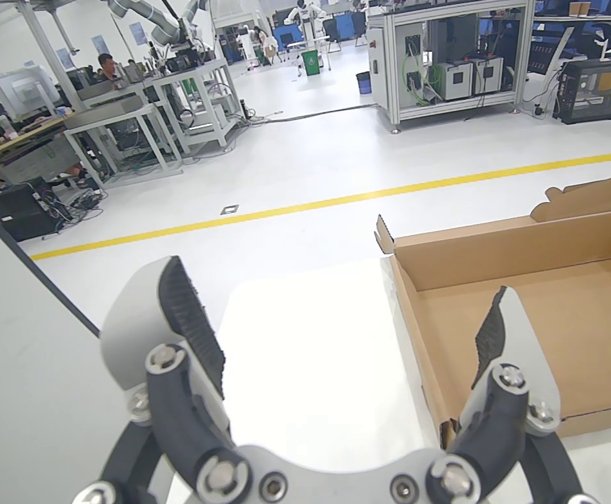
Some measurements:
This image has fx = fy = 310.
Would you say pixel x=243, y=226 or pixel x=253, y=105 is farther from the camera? pixel x=253, y=105
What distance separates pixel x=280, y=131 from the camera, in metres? 3.7 metres
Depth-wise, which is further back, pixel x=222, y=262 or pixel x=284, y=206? pixel x=284, y=206
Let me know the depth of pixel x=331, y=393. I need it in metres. 0.3 metres
